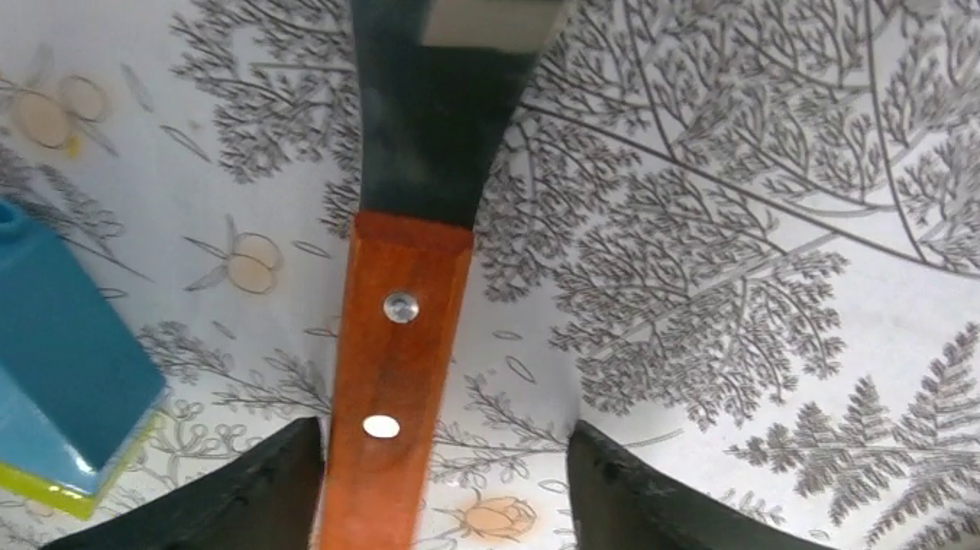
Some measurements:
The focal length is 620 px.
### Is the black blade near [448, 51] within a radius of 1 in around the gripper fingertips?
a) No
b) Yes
a)

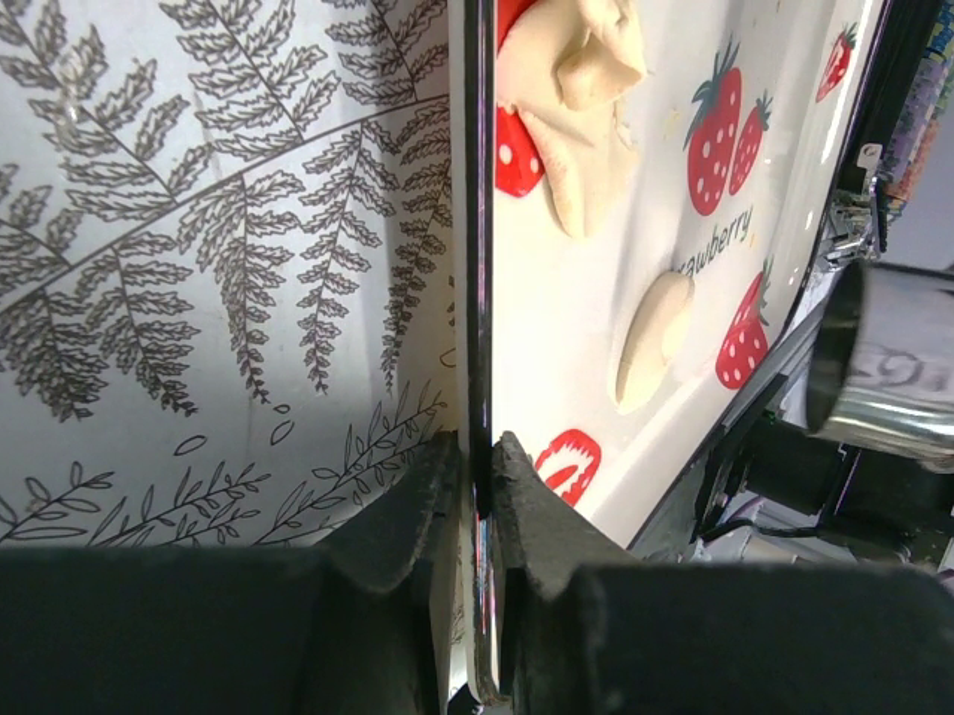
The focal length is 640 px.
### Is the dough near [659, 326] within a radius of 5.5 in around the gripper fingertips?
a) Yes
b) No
a)

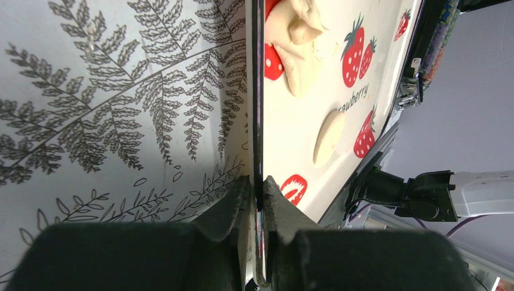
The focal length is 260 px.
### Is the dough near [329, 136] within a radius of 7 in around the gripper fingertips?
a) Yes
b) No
a)

